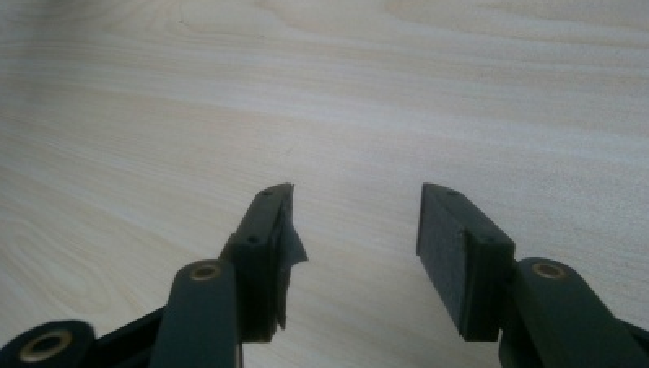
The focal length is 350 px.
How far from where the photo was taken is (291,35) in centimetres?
19.8

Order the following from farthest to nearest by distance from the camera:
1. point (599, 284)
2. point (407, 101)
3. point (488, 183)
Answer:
point (407, 101), point (488, 183), point (599, 284)

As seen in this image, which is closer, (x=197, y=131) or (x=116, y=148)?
(x=197, y=131)

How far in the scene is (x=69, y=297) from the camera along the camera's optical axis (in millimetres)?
218

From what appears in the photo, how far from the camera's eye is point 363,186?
0.156 m

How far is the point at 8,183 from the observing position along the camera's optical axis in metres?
0.285

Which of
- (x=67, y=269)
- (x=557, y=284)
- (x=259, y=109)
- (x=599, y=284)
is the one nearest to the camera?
(x=557, y=284)

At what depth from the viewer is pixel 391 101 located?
162mm

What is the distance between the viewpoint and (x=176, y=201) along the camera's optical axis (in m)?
0.201

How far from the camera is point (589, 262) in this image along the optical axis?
0.116 metres

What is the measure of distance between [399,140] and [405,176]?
0.017 metres

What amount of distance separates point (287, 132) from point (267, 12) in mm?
83

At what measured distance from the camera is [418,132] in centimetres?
15.2

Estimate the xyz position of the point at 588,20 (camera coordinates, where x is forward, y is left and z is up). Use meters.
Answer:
(0.135, -0.101, 0.063)

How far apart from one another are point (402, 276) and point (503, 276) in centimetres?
7.1

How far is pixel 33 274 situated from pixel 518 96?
30.8 centimetres

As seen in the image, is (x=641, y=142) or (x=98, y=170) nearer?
(x=641, y=142)

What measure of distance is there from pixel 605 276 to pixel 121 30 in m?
0.333

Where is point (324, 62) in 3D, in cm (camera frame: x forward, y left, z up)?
(18.4, 0.0, 6.3)

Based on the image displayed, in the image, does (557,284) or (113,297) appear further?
(113,297)

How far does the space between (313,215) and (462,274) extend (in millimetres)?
95

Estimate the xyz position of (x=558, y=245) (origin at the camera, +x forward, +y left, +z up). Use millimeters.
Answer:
(120, -80, -21)

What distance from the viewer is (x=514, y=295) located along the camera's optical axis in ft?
0.221
